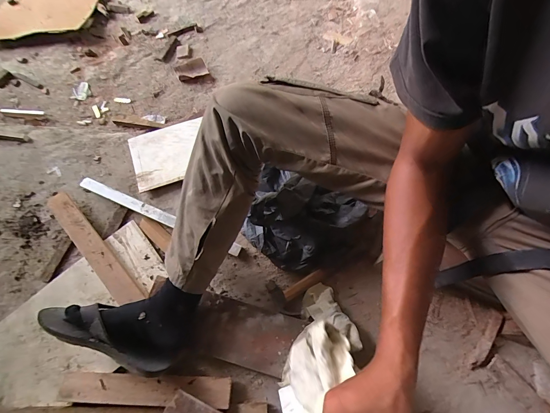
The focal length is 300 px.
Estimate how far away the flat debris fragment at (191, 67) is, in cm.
98.2
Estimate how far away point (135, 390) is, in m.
0.59
